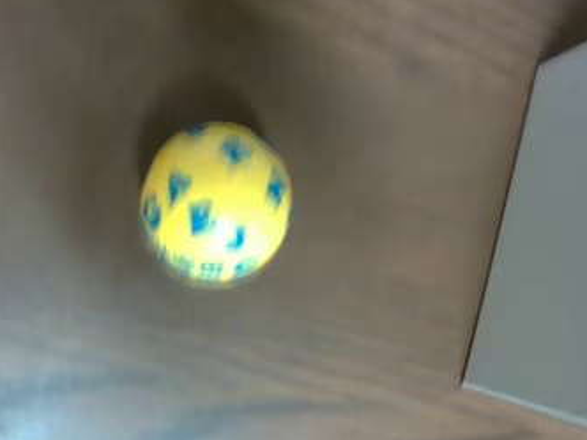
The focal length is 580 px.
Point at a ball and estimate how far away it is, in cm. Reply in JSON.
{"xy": [216, 195], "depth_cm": 22.2}
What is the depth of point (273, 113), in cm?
29.3
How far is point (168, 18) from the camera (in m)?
0.281
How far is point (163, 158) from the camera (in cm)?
23.4
